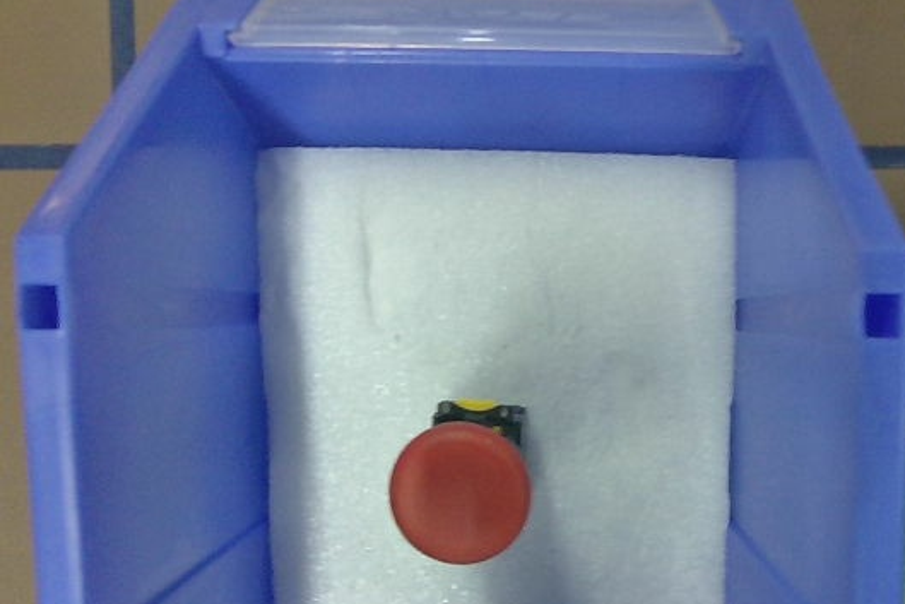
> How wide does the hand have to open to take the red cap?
Maybe 3.7 cm.
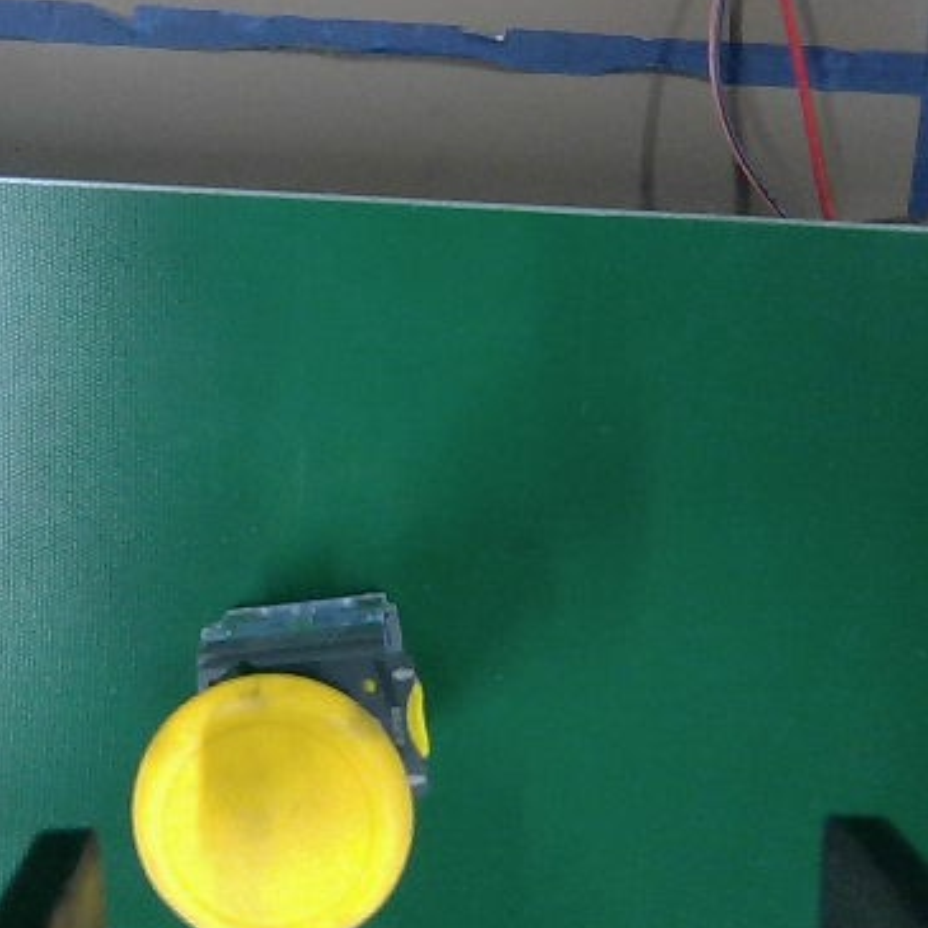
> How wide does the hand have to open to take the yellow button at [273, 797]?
Maybe 4.0 cm.
